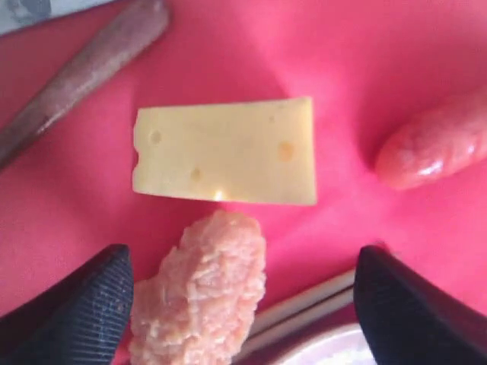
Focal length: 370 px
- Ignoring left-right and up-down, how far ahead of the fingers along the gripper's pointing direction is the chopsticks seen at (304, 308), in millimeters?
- Looks like 20 mm.
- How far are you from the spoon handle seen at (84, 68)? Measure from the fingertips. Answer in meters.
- That's about 0.09 m.
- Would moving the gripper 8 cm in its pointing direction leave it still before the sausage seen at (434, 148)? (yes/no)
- No
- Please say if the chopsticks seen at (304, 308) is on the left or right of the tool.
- My answer: right.
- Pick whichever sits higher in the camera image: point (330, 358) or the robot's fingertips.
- The robot's fingertips are higher in the camera image.
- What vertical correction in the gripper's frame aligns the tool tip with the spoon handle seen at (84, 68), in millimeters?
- It's 60 mm up in the gripper's frame.
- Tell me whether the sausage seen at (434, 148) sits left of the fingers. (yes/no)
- No
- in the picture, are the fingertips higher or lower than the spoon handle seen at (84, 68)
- In the picture, the fingertips appear lower than the spoon handle seen at (84, 68).
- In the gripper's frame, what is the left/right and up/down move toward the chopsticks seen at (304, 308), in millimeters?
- Go 24 mm right and 31 mm down.
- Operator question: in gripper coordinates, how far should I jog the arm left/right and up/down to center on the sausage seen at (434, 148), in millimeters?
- Move the gripper 71 mm right and 31 mm up.
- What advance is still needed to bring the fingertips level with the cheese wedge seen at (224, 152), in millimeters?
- Approx. 14 mm.
